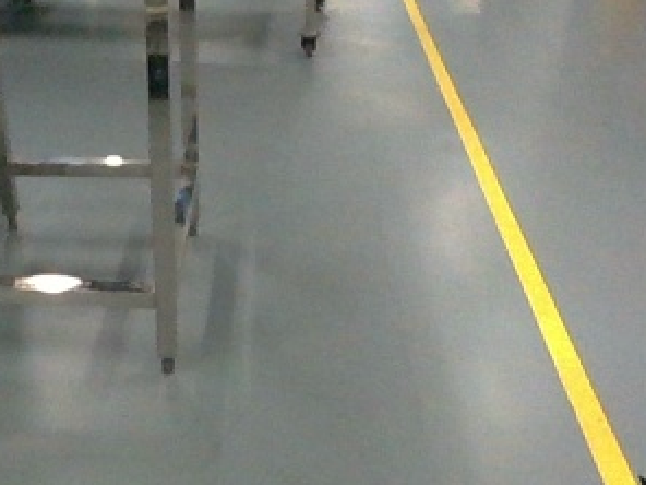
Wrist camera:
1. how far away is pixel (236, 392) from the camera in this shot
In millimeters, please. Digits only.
1663
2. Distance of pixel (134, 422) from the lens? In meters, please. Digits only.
1.562
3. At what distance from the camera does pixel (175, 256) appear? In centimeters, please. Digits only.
156.9
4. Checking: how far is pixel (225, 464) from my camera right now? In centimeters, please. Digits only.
148.9
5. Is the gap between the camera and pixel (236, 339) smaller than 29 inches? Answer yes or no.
no
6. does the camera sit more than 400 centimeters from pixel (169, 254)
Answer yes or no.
no
